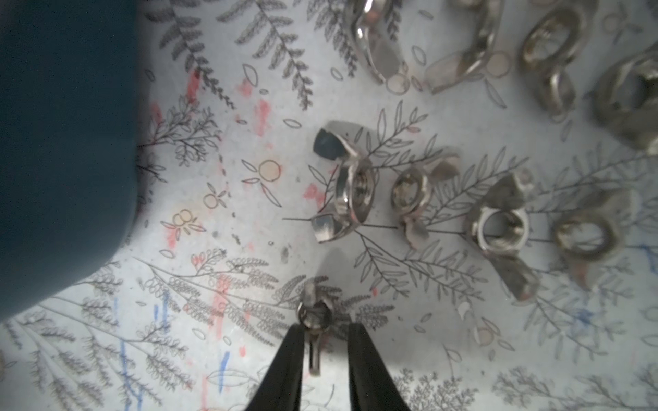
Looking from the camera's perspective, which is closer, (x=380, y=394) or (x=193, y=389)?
(x=380, y=394)

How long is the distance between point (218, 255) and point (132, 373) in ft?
0.243

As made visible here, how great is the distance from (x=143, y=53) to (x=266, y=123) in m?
0.052

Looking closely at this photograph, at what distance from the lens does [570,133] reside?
0.263 feet

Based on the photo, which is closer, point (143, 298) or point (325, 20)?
point (325, 20)

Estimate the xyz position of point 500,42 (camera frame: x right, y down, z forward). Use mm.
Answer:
(59, -51, 77)

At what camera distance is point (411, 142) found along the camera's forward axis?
0.278 feet

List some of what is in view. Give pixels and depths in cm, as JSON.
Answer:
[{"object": "small wing nut", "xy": [315, 317], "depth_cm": 9.6}]

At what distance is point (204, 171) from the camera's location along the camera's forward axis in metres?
0.092

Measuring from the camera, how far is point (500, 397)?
98 mm

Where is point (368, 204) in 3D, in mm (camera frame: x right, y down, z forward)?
(15, 0, 83)

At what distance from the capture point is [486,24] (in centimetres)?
6.7

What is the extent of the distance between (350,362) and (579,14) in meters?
0.126

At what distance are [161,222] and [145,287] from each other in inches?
1.19

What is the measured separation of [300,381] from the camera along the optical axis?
87 millimetres

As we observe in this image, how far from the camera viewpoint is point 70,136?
6.2 cm

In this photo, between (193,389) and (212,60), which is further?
(193,389)

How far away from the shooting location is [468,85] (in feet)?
0.263
